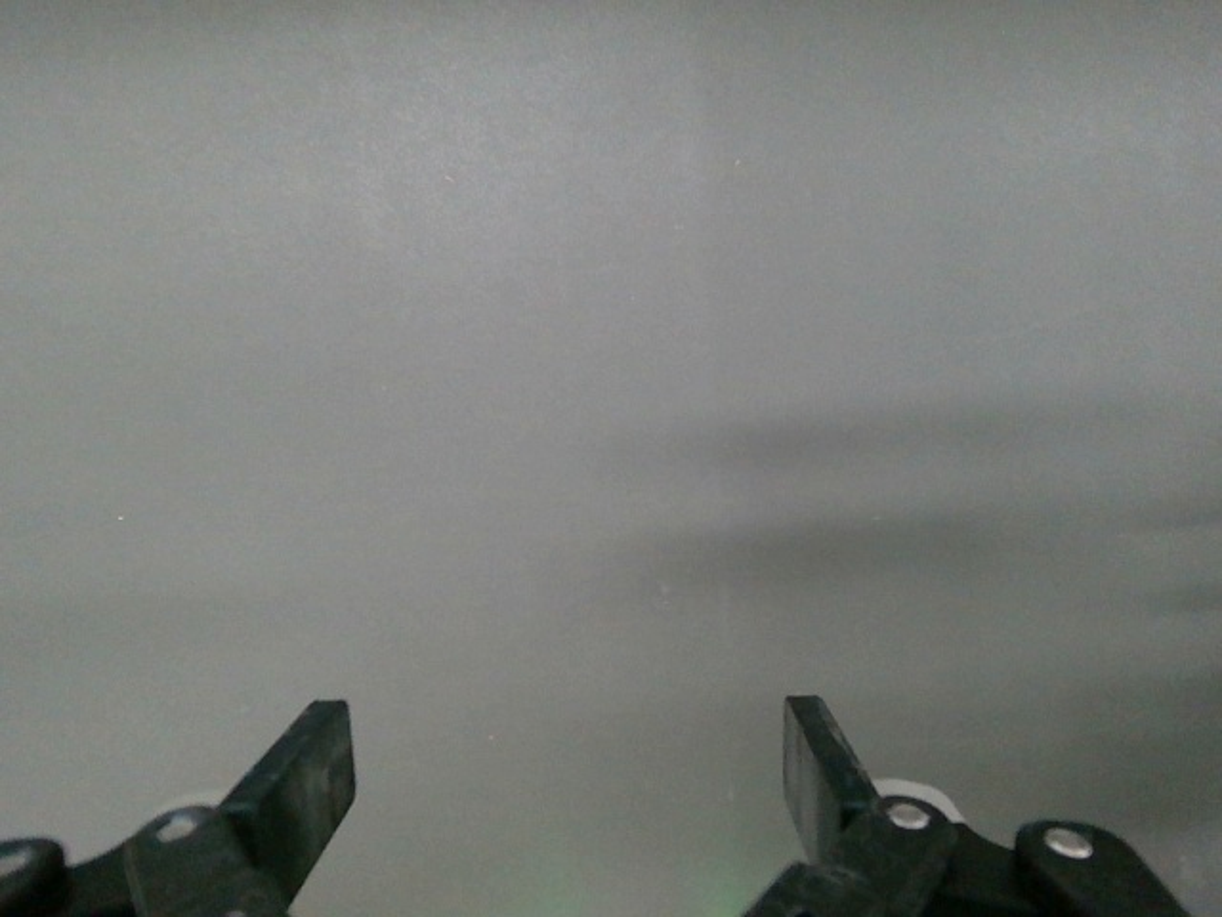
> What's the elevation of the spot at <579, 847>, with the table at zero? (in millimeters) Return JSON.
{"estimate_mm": 0}
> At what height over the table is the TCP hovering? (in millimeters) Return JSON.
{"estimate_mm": 353}
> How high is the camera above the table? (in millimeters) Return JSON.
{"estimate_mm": 496}
